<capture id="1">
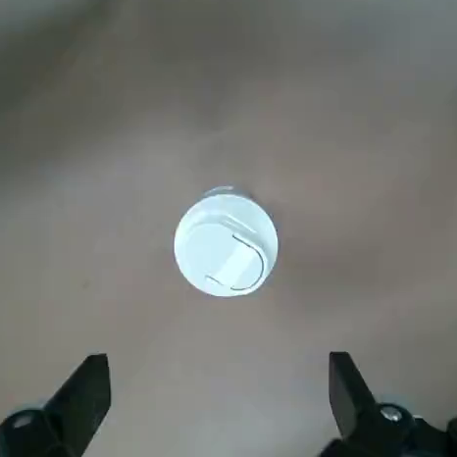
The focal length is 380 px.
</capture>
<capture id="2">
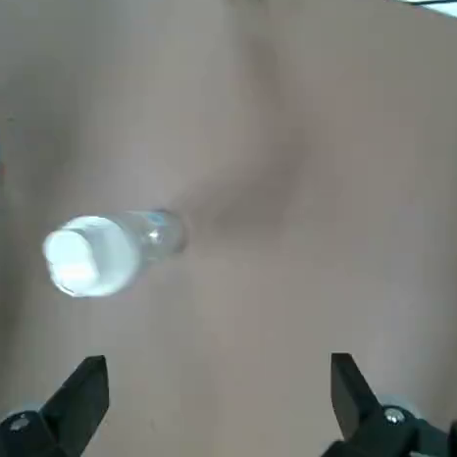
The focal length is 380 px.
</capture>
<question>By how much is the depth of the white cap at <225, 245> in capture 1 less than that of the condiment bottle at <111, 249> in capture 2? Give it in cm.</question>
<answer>12.9 centimetres.</answer>
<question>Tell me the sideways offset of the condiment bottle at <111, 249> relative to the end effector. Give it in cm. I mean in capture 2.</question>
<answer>10.2 centimetres left.</answer>
